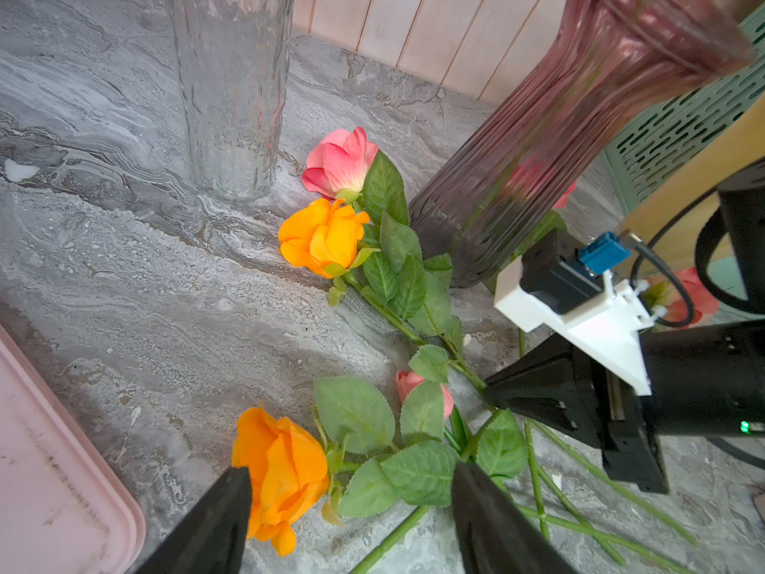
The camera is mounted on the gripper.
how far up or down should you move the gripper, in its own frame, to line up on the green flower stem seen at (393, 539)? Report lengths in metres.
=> 0.136 metres down
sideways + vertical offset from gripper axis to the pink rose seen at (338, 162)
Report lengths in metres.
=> 0.011 metres left and 0.056 metres up
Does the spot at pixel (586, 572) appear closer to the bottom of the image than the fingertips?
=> yes
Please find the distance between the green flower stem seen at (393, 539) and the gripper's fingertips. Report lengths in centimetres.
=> 14.9 centimetres
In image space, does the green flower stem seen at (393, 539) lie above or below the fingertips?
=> below
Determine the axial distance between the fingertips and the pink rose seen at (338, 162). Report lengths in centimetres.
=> 24.0 centimetres
